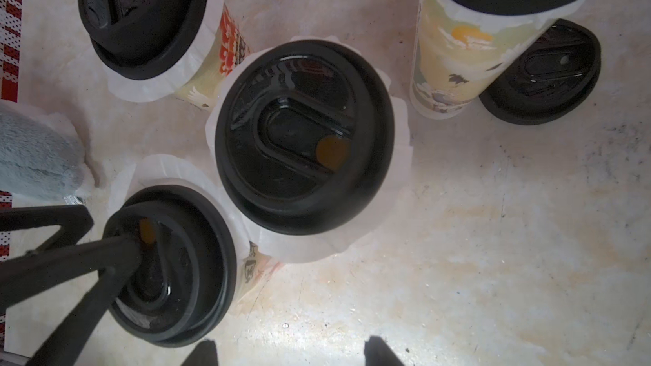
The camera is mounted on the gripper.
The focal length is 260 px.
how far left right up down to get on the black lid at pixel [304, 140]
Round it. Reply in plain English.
Approximately 0.01 meters to the right and 0.06 meters up.
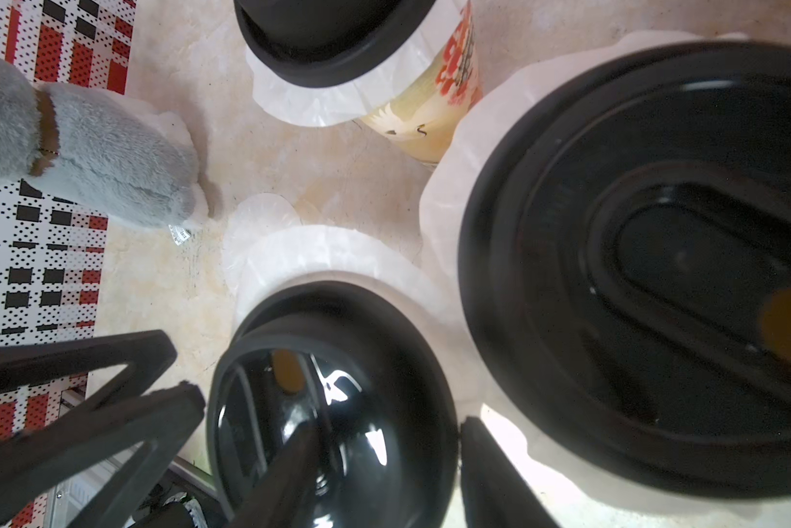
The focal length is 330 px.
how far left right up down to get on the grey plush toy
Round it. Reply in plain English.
Approximately 0.29 meters to the left and 0.04 meters up.
